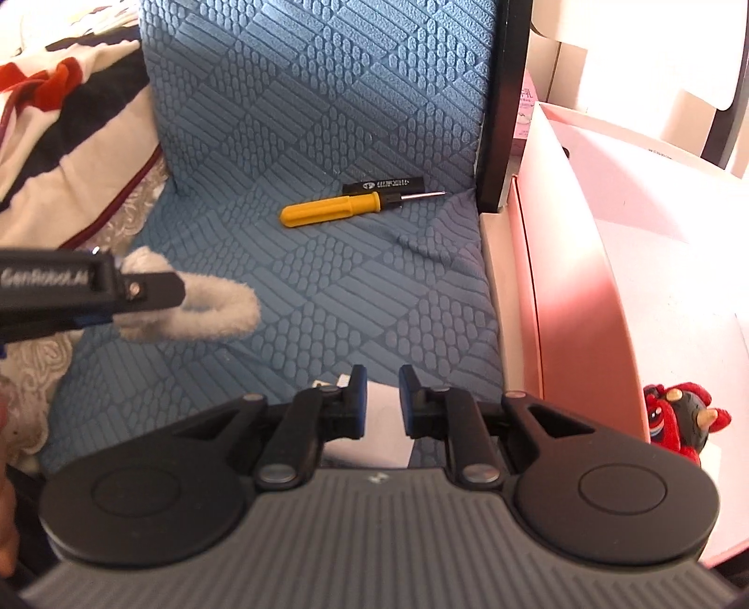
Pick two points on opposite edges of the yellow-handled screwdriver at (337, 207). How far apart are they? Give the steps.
True size: about 14.4 cm
Edge pixels: (279, 218), (421, 193)
Size in pixels = sqrt((421 - 279)^2 + (218 - 193)^2) = 144 px
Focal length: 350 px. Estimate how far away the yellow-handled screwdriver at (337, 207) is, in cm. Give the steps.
Distance = focal length * true size / size in pixels = 350 * 14.4 / 144 = 35.0 cm
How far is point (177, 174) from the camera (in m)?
0.348
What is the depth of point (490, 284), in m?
0.290
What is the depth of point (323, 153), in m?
0.343
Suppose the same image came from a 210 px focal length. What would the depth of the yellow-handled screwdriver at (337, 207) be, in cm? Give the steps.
Distance = focal length * true size / size in pixels = 210 * 14.4 / 144 = 21.0 cm
